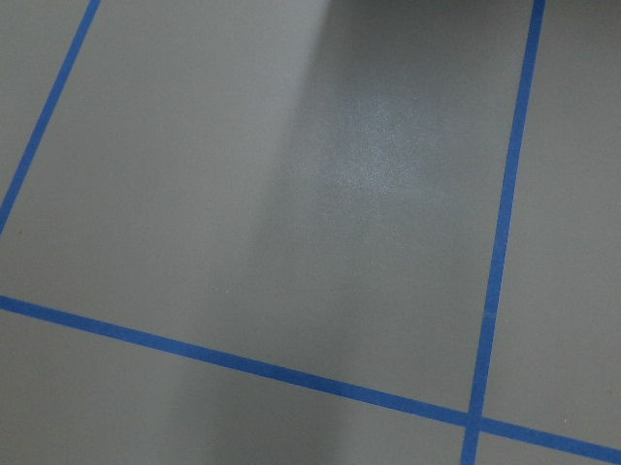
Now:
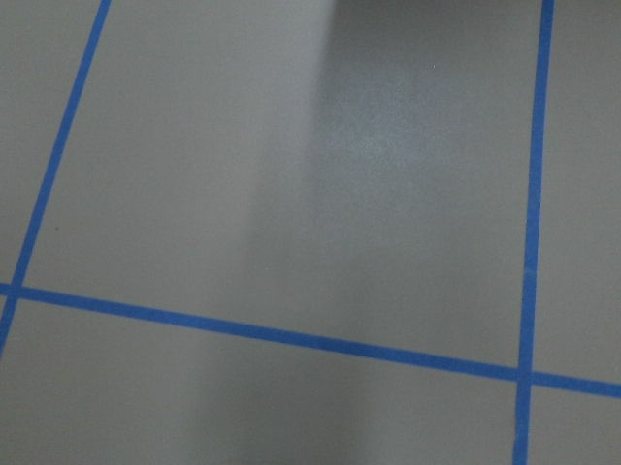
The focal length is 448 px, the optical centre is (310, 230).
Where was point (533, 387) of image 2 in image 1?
[480, 433]
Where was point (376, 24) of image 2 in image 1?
[362, 51]
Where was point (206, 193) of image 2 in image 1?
[174, 207]
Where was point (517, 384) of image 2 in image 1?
[466, 429]
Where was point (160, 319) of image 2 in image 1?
[116, 331]
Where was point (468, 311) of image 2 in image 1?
[424, 349]
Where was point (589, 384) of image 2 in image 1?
[538, 433]
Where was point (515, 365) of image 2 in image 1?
[466, 410]
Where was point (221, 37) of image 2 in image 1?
[205, 50]
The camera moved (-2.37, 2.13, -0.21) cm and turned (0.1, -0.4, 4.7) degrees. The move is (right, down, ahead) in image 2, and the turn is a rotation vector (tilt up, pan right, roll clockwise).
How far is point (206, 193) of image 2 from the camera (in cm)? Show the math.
In image 1: (174, 207)
Lens distortion: small
With the camera's turn undone = (174, 207) rotated by (-0.1, 0.4, -4.7) degrees = (176, 219)
Disparity in x = 176 - 206 = -30 px
Pixels from centre = 176 - 310 = -134 px
Depth = (focal length * move right - pixels from centre * move ahead) / disparity = (448 * (-2.37) - (-134) * (-0.21)) / (-30) = (-1061.76 - 28.14) / (-30) = -1089.9 / (-30) = 36.3 cm
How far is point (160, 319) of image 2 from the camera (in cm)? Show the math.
In image 1: (116, 331)
Lens distortion: small
With the camera's turn undone = (116, 331) rotated by (-0.1, 0.4, -4.7) degrees = (129, 347)
Disparity in x = 129 - 160 = -31 px
Pixels from centre = 129 - 310 = -181 px
Depth = (focal length * move right - pixels from centre * move ahead) / disparity = (448 * (-2.37) - (-181) * (-0.21)) / (-31) = (-1061.76 - 38.01) / (-31) = -1099.77 / (-31) = 35.5 cm
